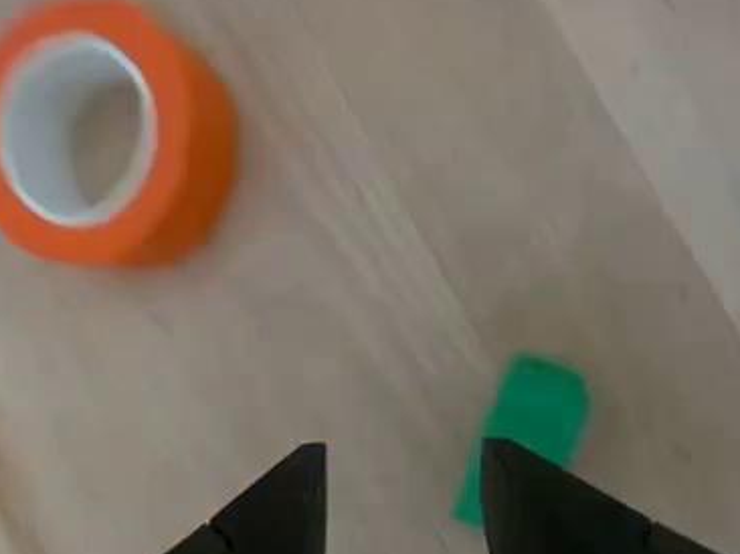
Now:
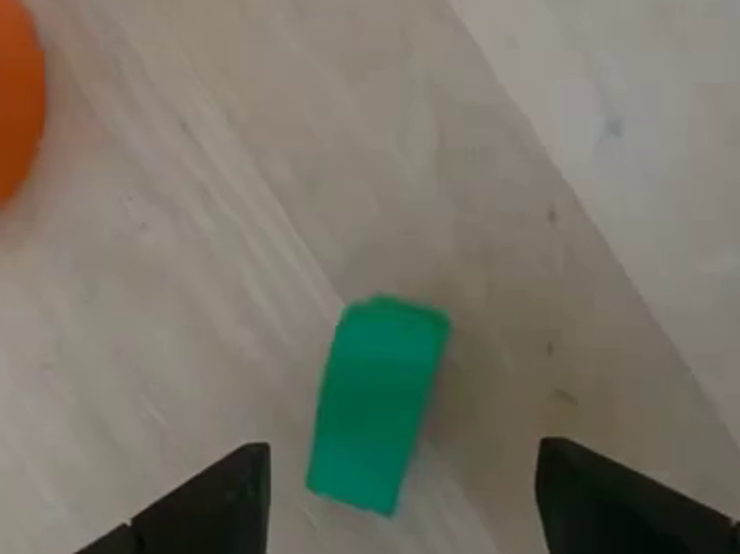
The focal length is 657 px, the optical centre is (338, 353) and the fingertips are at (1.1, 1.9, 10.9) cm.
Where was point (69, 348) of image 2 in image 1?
[242, 377]
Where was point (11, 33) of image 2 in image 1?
[218, 106]
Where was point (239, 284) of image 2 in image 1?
[396, 332]
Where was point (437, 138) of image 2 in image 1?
[583, 217]
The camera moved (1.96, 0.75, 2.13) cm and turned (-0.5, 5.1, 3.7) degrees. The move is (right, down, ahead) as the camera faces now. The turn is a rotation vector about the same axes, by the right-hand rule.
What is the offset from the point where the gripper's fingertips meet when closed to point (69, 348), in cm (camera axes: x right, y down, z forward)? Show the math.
In image 1: (242, 377)
Lens distortion: small
Without the rotation = (242, 377) rotated by (0.5, -5.1, -3.7) degrees = (183, 380)
Parallax in x = 183 − 69 = 114 px
Pixels from centre = 183 − 338 = -155 px
Depth = (focal length × move right − pixels from centre × move ahead) ÷ parallax = (657 × 1.96 − (-155) × 2.13) ÷ 114 = (1287.72 − (-330.15)) ÷ 114 = 1617.87 ÷ 114 = 14.2 cm
Right of the camera = (x − centre x) × depth ÷ focal length = (69 − 338) × 14.2 ÷ 657 = -5.8 cm
Down from the camera = (y − centre y) × depth ÷ focal length = (348 − 353) × 14.2 ÷ 657 = -0.1 cm
Offset = (right, down, depth) − fingertips = (-5.8, -0.1, 14.2) − (1.1, 1.9, 10.9) = (-6.9, -2.0, 3.3) cm
Between the fingers? no
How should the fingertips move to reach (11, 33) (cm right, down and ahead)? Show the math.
In image 1: (218, 106)
Lens distortion: small
Without the rotation = (218, 106) rotated by (0.5, -5.1, -3.7) degrees = (139, 104)
Parallax in x = 139 − 11 = 128 px
Pixels from centre = 139 − 338 = -199 px
Depth = (focal length × move right − pixels from centre × move ahead) ÷ parallax = (657 × 1.96 − (-199) × 2.13) ÷ 128 = (1287.72 − (-423.87)) ÷ 128 = 1711.59 ÷ 128 = 13.4 cm
Right of the camera = (x − centre x) × depth ÷ focal length = (11 − 338) × 13.4 ÷ 657 = -6.7 cm
Down from the camera = (y − centre y) × depth ÷ focal length = (33 − 353) × 13.4 ÷ 657 = -6.5 cm
Offset = (right, down, depth) − fingertips = (-6.7, -6.5, 13.4) − (1.1, 1.9, 10.9) = (-7.8, -8.4, 2.5) cm
Between the fingers? no
